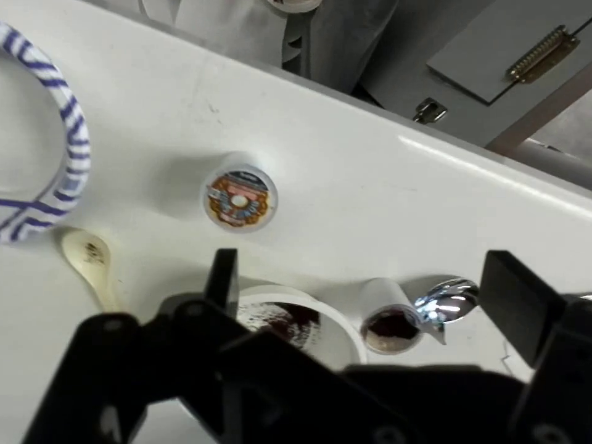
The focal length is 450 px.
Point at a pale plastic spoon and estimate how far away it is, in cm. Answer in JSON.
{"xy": [87, 253], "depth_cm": 36.0}
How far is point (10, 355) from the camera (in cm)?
40.8
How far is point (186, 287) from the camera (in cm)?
38.1
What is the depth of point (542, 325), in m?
0.13
